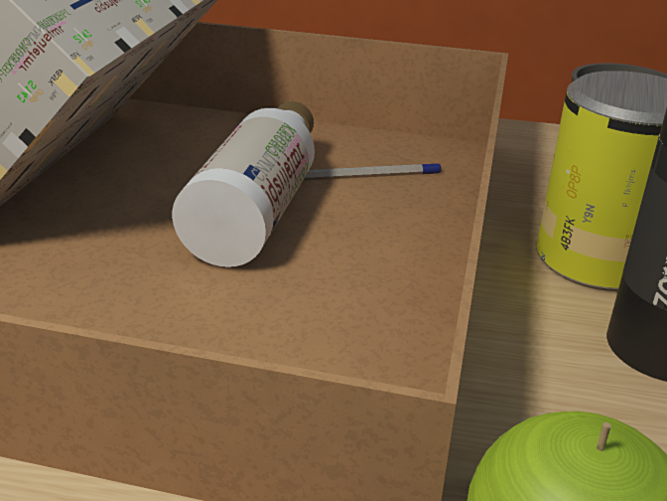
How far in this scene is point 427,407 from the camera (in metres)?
0.275

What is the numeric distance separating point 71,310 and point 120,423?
13.3cm

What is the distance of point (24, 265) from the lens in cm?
46.5

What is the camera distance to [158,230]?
50.5 cm

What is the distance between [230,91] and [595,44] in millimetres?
436

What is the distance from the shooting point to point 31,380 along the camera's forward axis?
314 millimetres

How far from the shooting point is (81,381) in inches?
12.13

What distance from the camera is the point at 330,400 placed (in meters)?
0.284

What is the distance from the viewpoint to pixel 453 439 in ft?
1.188

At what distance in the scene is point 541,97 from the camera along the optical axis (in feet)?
3.017

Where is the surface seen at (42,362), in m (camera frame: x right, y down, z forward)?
(-0.112, 0.043, 0.308)

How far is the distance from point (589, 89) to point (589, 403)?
17.0 centimetres

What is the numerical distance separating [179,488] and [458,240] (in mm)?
252

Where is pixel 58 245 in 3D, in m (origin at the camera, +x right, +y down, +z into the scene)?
(-0.167, -0.003, 0.486)

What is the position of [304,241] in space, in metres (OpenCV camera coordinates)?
(-0.018, -0.006, 0.500)

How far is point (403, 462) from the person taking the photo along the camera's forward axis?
291mm

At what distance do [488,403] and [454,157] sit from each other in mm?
273

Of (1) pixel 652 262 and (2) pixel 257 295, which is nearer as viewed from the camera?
(1) pixel 652 262

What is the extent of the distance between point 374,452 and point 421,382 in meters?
0.103
